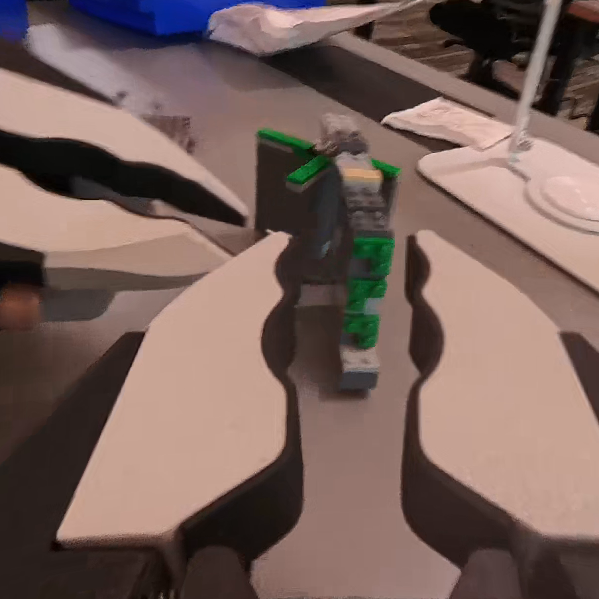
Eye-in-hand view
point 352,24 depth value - 557 mm
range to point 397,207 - 374 mm
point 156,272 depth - 167 mm
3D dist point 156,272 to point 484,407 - 116 mm
